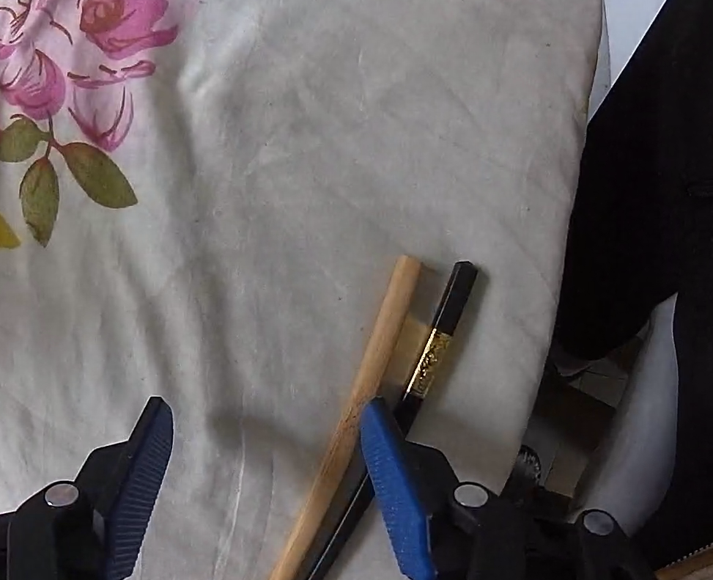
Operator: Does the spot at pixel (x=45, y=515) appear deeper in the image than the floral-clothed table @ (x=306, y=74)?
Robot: No.
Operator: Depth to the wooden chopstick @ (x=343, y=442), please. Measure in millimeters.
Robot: 133 millimeters, roughly.
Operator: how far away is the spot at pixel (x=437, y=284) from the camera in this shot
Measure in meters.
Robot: The spot at pixel (x=437, y=284) sits about 0.134 meters away.
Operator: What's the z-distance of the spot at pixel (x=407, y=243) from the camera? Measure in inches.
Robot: I'd estimate 5.2 inches.
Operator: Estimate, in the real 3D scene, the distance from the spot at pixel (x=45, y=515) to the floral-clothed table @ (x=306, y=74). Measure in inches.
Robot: Roughly 5.1 inches.
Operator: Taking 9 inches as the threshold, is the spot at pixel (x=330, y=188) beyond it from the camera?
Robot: No.
